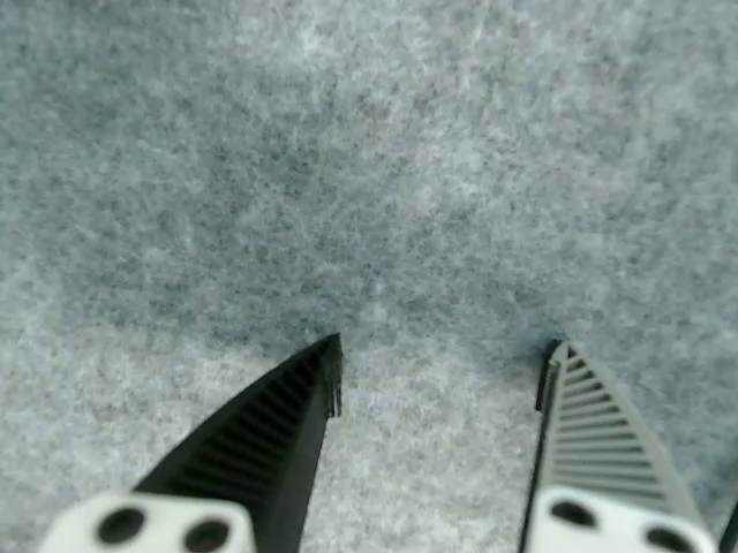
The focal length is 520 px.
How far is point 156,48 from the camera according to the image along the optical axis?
4.22 inches

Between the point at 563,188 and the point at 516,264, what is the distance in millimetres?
19

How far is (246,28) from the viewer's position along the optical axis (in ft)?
0.35

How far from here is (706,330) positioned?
11.8cm

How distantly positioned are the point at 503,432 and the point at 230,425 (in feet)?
0.22

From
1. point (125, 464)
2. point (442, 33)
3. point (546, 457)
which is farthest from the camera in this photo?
point (125, 464)

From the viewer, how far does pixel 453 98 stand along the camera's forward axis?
10.8 cm

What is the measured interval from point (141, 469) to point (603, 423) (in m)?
0.11

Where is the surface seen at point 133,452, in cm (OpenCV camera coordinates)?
(-5.9, 4.3, 13.1)

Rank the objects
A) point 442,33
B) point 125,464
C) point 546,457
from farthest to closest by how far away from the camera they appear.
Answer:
point 125,464
point 442,33
point 546,457

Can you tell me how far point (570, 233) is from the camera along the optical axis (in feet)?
0.38

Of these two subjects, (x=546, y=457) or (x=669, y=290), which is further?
(x=669, y=290)

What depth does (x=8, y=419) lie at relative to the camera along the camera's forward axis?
0.425ft

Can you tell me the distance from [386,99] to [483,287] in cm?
4.6

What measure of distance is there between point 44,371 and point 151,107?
6.9 cm

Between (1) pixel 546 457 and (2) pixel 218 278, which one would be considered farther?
(2) pixel 218 278

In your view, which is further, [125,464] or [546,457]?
[125,464]

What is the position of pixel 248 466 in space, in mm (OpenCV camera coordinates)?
(-21, 32, 90)

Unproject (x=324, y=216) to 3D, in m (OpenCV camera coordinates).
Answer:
(-0.010, -0.014, 0.115)

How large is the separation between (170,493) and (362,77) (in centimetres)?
8.4

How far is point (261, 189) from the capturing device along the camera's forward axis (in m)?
0.11

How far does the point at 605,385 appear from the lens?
10.0 centimetres

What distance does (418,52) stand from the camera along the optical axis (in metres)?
0.11
